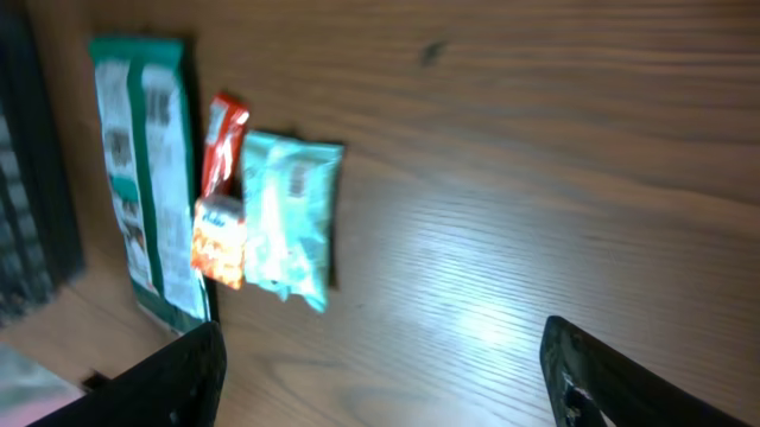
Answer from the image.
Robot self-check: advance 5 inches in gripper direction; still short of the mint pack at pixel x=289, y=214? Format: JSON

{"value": true}

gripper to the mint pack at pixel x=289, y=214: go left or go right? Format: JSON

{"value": "left"}

